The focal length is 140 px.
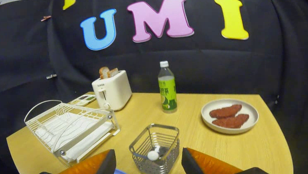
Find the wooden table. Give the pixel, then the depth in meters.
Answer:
[253, 149], 0.227 meters

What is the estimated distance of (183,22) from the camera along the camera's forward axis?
61.5 centimetres

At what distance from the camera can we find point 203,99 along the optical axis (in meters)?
0.549

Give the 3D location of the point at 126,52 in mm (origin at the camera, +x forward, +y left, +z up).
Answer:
(771, 163, 238)

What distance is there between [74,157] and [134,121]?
25.8 cm

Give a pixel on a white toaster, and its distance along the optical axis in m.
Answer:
(111, 90), 0.536 m

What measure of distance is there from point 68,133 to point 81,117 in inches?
4.81

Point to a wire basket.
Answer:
(155, 149)

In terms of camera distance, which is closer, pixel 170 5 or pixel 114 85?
pixel 114 85

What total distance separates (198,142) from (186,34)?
1.887 feet

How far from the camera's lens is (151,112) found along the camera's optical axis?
525 millimetres

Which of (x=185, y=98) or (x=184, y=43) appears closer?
(x=185, y=98)

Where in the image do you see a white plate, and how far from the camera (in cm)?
[248, 107], 38.1 cm

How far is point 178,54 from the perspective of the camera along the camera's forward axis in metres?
0.684

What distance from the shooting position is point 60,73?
38.33 inches

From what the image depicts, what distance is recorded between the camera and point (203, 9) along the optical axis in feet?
1.832

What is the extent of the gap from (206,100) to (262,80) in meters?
0.414

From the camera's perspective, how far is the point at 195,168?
0.091 metres

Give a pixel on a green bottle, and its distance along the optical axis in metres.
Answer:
(167,88), 0.463 metres

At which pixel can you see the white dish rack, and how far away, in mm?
(72, 127), 441 mm

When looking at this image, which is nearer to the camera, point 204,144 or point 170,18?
point 204,144

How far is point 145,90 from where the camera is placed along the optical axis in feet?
2.692

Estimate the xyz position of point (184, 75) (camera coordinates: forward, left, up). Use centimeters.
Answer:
(71.2, -16.3, 7.6)
